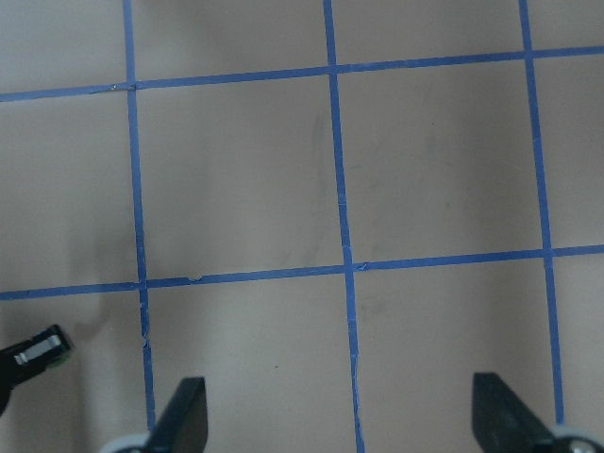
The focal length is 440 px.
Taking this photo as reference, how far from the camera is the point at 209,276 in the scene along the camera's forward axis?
51.9 cm

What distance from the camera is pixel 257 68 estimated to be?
52.5 cm

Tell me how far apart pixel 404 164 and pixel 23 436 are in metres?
0.555

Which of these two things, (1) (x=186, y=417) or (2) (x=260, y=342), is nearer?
(1) (x=186, y=417)

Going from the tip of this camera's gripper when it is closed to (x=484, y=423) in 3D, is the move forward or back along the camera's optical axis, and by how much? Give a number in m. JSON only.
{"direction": "back", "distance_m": 0.024}

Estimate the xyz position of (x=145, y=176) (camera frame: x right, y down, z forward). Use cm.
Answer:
(-18.8, -6.2, 52.2)

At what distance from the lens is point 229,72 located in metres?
0.525

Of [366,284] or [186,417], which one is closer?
[186,417]

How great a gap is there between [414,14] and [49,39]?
0.441 metres

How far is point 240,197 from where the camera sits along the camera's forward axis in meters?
0.521

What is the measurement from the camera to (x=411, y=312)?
0.517m

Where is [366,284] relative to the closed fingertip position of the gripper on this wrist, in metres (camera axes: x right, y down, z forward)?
(0.063, 0.009, 0.358)

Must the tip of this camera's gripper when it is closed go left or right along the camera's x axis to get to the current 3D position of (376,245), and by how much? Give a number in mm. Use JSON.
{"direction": "right", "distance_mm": 74}

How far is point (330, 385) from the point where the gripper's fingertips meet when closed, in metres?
0.378

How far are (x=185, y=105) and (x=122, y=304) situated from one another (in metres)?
0.248

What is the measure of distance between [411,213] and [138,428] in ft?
1.347

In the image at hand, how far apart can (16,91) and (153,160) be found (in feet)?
0.613

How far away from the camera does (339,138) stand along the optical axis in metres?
0.523

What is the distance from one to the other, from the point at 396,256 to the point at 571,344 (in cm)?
23.1

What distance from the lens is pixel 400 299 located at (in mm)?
518

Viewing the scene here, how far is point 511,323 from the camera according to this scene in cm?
51.6

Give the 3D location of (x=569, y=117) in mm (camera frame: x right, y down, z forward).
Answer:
(318, -132, 521)

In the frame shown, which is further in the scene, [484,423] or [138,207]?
[138,207]

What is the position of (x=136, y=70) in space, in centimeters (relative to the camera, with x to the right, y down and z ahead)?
(-20.0, -19.0, 52.5)

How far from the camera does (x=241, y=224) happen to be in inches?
20.50
